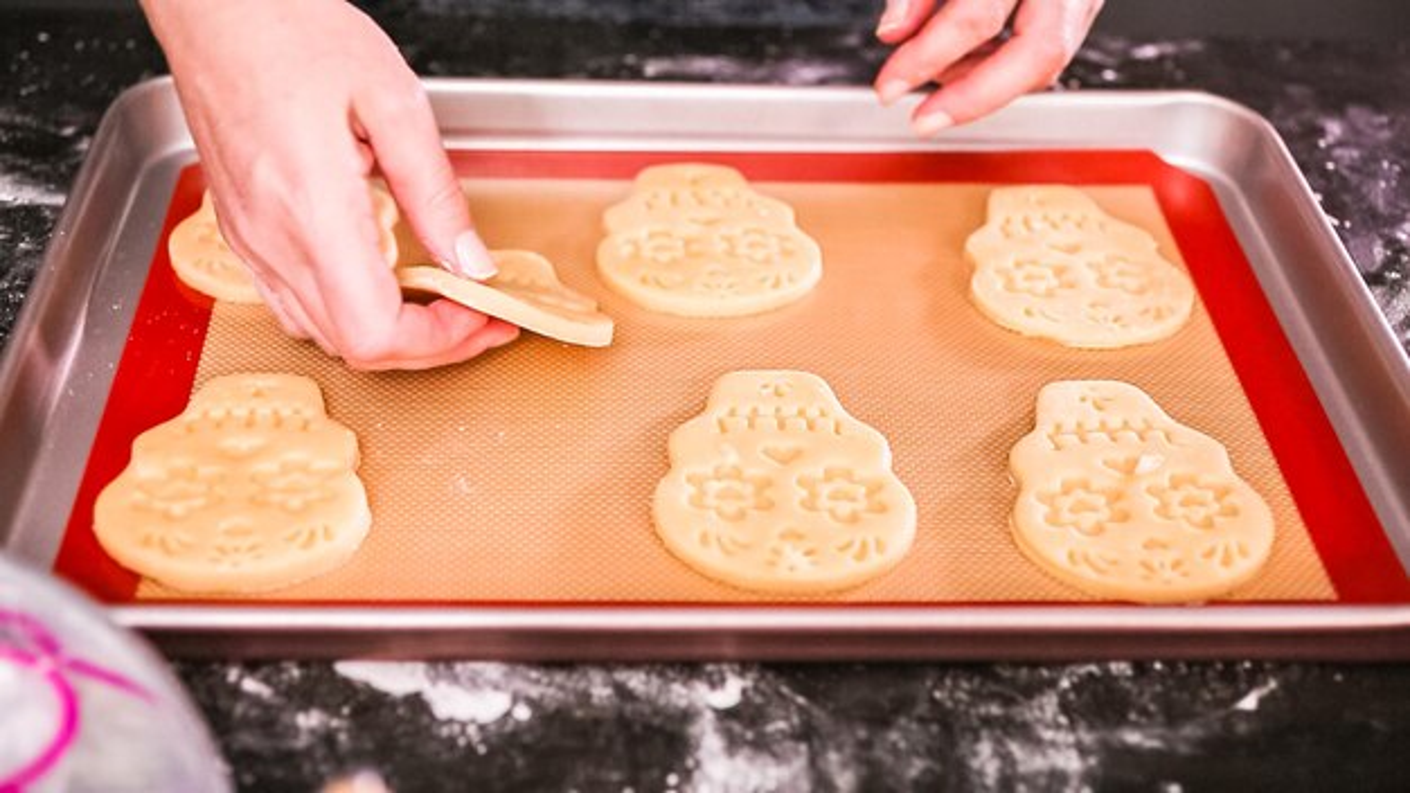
What distance separates the point at column 501, row 348 from the camera?
About 84.0 cm

What's the camera depth reading for the unbaked sugar skull cookie located at column 1134, row 499?
About 76.8 cm

Depth check: which is nearer the camera, the point at column 246, row 140 or the point at column 1034, row 201?
The point at column 246, row 140

What is the distance between the camera and the embossed cookie dough located at column 237, row 492?
About 75.7 cm

Kindly provide the distance between the unbaked sugar skull cookie located at column 1134, row 499 and the embossed cookie dough located at column 237, row 492.
About 29.1 cm

